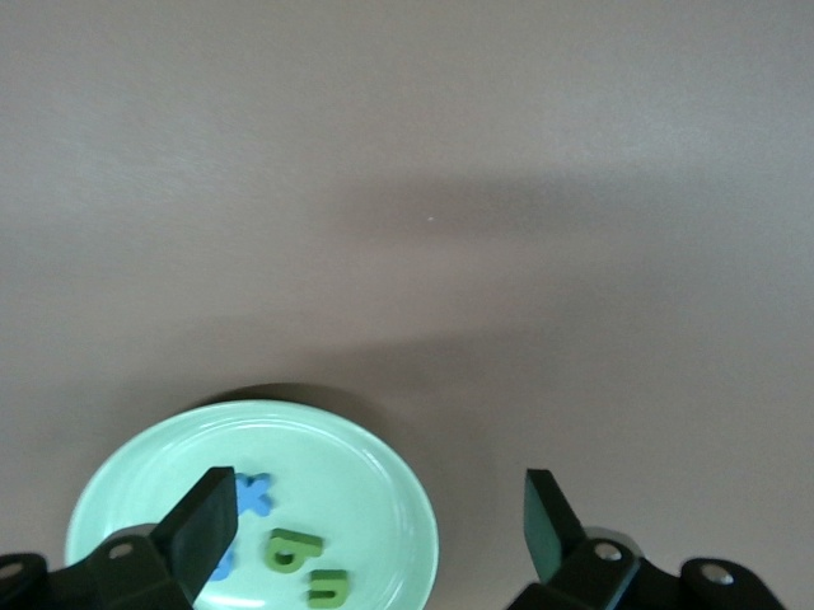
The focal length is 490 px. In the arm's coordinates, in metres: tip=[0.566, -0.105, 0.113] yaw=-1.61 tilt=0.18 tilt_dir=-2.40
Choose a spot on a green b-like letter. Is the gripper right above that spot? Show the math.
Green b-like letter: at (289, 549)
Going straight down, the gripper lands at: (365, 374)
Offset right in the picture ≈ -0.049 m
Offset up in the picture ≈ -0.104 m
Picture right, in the arm's axes = (cos(yaw), sin(yaw)) = (cos(-1.61), sin(-1.61)) = (-0.039, -0.999)
Picture up, in the arm's axes = (-sin(yaw), cos(yaw)) = (0.999, -0.039)
Move = offset right × picture right + offset up × picture up = -0.049 × (-0.039, -0.999) + (-0.104) × (0.999, -0.039) = (-0.102, 0.053) m
New position = tip + move = (0.566, -0.105) + (-0.102, 0.053) = (0.464, -0.052) m
Distance to move = √((-0.102)² + 0.053²) = 0.115 m
Lined up (within 0.02 m)? 0.115 ≥ 0.02, so no
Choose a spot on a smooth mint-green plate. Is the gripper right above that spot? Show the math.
Smooth mint-green plate: at (344, 489)
Going straight down, the gripper lands at: (365, 374)
Offset right in the picture ≈ -0.015 m
Offset up in the picture ≈ -0.072 m
Picture right, in the arm's axes = (cos(yaw), sin(yaw)) = (cos(-1.61), sin(-1.61)) = (-0.039, -0.999)
Picture up, in the arm's axes = (-sin(yaw), cos(yaw)) = (0.999, -0.039)
Move = offset right × picture right + offset up × picture up = -0.015 × (-0.039, -0.999) + (-0.072) × (0.999, -0.039) = (-0.071, 0.018) m
New position = tip + move = (0.566, -0.105) + (-0.071, 0.018) = (0.495, -0.087) m
Distance to move = √((-0.071)² + 0.018²) = 0.073 m
Lined up (within 0.02 m)? 0.073 ≥ 0.02, so no
